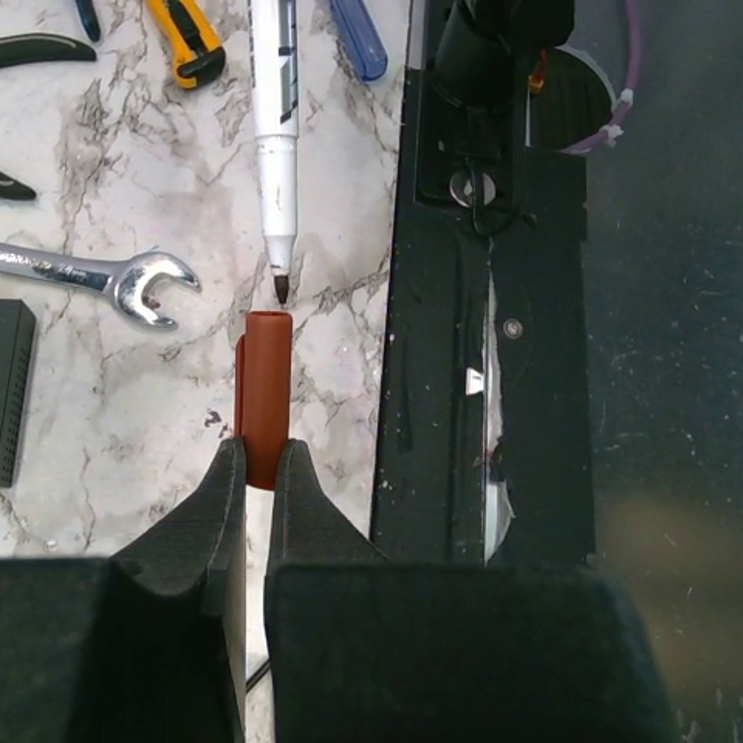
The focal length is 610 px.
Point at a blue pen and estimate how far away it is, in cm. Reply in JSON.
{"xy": [356, 39], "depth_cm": 41.5}
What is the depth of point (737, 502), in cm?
34.6
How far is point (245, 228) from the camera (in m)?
0.379
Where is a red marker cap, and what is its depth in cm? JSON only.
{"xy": [263, 397], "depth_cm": 13.9}
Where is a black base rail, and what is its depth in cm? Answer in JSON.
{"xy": [477, 311], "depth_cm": 37.3}
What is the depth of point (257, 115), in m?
0.127
